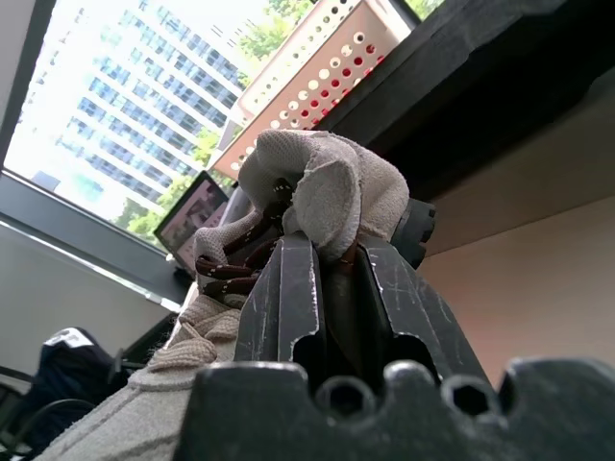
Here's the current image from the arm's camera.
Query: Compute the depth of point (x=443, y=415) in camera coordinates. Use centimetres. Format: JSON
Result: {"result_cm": 5.2}
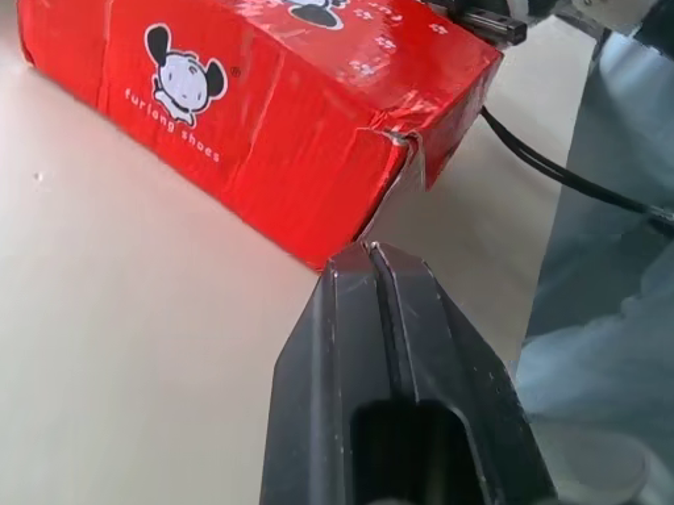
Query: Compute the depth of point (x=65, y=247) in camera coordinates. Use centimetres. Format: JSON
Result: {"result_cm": 18.9}
